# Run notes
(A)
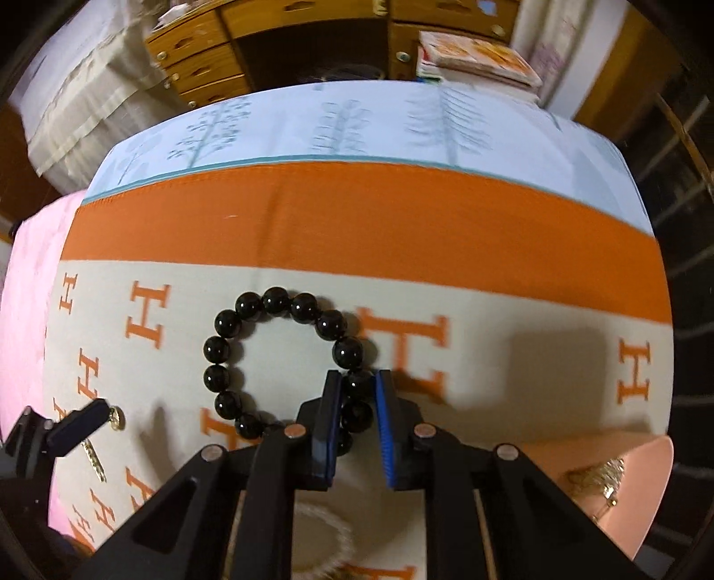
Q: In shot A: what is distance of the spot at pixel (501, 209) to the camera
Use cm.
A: 14.5
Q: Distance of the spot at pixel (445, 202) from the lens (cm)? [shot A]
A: 14.9
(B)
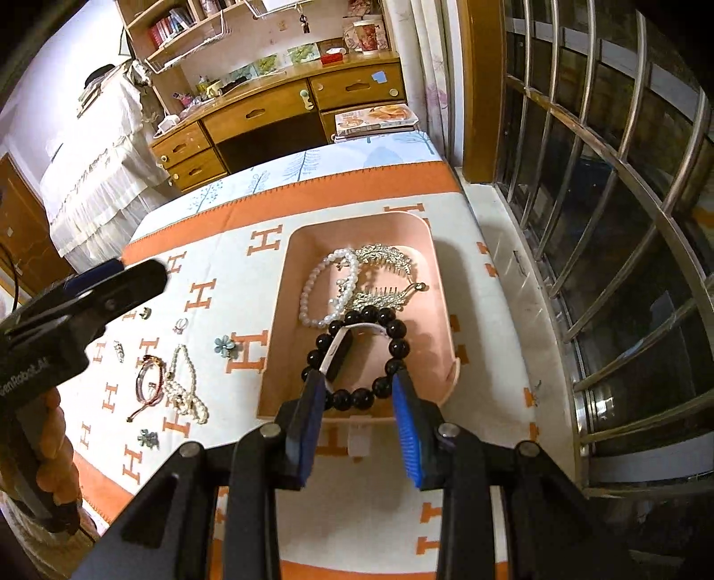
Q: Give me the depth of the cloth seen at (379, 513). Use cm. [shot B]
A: 15.7
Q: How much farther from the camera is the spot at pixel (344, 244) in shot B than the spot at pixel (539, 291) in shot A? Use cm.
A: 13.6
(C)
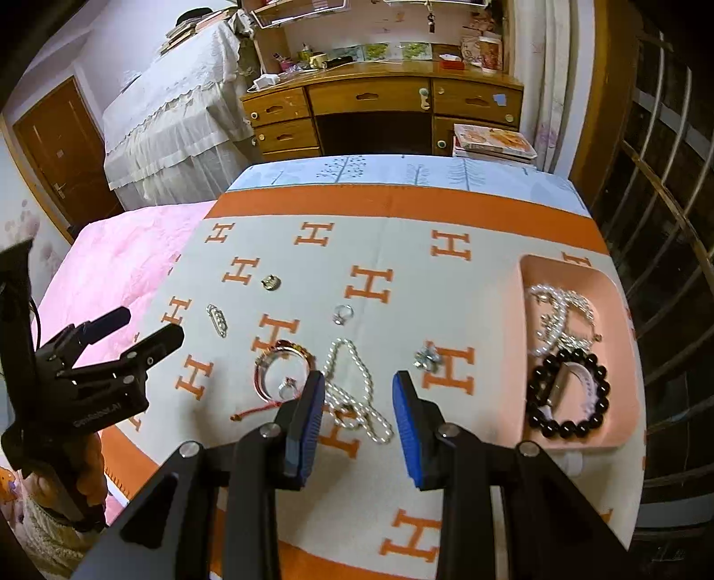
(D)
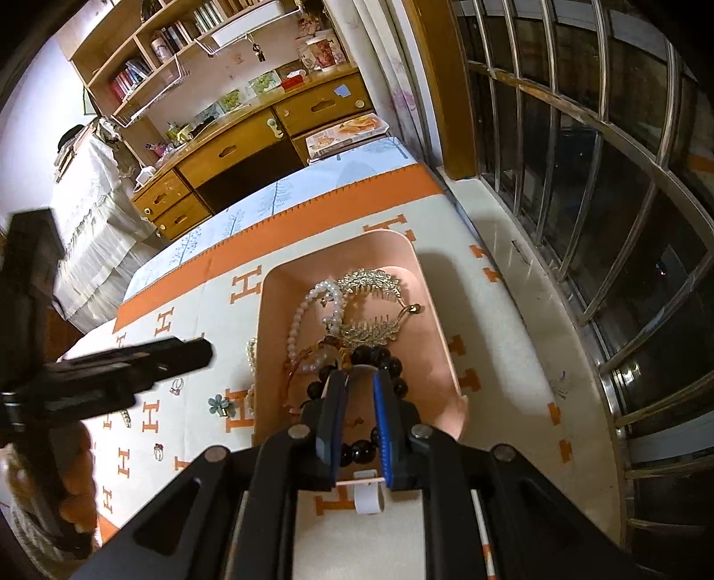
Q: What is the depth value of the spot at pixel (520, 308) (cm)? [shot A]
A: 13.1
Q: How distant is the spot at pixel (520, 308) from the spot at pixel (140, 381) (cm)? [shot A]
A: 24.8
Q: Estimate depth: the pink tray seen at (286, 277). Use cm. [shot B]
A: 23.1
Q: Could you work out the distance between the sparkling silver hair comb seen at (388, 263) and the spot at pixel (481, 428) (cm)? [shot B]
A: 16.8
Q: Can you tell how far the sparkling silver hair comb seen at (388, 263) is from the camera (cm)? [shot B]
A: 25.8
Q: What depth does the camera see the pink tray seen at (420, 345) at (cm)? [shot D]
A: 19.8
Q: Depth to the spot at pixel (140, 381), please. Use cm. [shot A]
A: 14.1
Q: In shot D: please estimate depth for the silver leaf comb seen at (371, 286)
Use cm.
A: 22.9
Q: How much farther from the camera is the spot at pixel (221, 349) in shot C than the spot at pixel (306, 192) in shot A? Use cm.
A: 11.7
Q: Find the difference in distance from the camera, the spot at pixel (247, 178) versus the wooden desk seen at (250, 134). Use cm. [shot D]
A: 26.7
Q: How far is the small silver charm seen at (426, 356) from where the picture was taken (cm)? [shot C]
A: 23.7
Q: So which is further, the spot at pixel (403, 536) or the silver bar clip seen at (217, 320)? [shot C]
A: silver bar clip seen at (217, 320)
